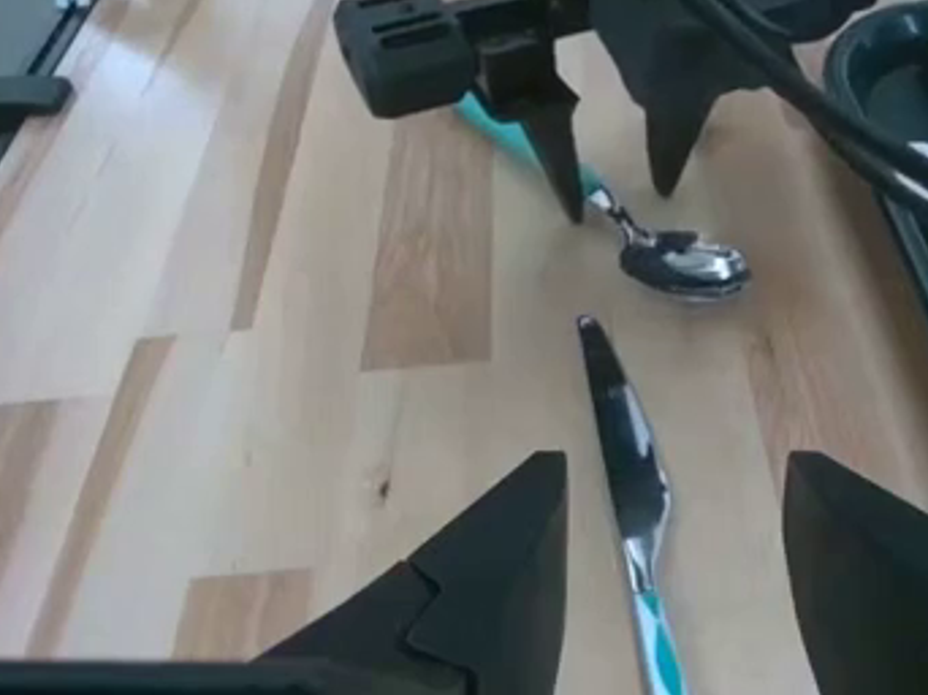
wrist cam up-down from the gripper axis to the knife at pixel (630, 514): down 8.7 cm
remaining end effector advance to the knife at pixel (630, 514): 13.0 cm
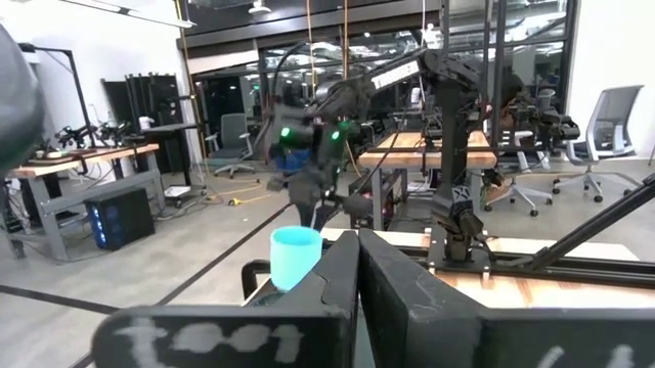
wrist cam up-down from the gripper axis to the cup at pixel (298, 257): down 22.6 cm
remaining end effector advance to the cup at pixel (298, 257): 35.6 cm
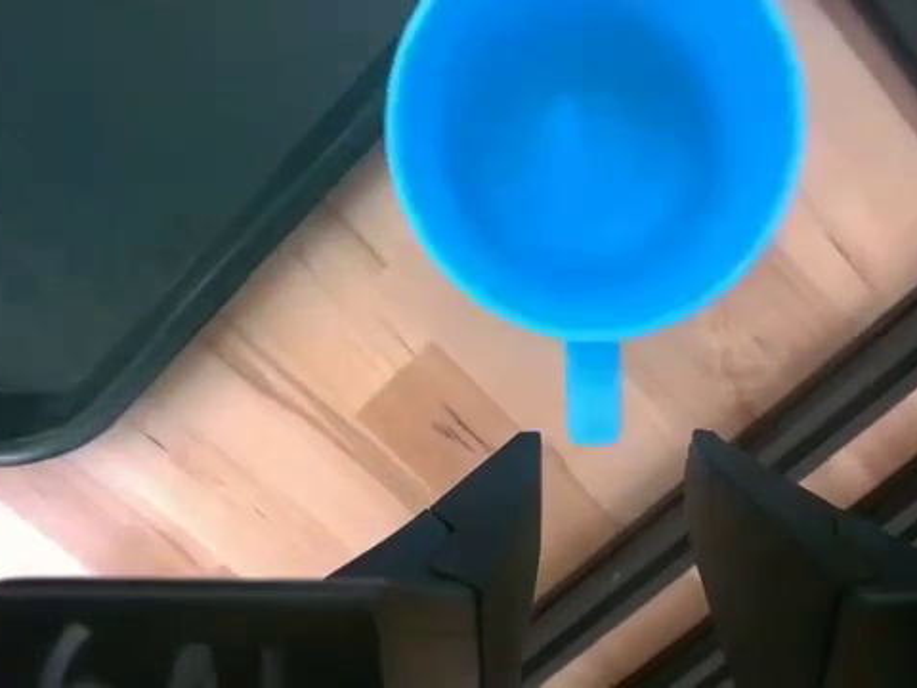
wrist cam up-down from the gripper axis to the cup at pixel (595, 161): up 4.2 cm
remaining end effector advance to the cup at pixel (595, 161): 11.2 cm
